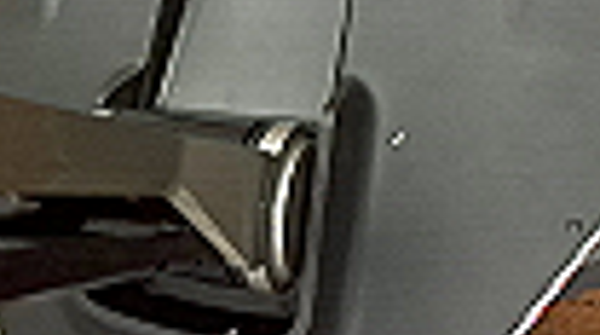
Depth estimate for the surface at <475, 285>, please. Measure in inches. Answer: around 15.1in
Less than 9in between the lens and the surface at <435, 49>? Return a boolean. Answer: false
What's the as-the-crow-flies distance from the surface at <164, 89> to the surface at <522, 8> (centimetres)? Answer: around 33.3cm
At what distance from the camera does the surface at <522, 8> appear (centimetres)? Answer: around 40.3cm
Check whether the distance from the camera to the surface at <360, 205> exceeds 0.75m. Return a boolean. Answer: false
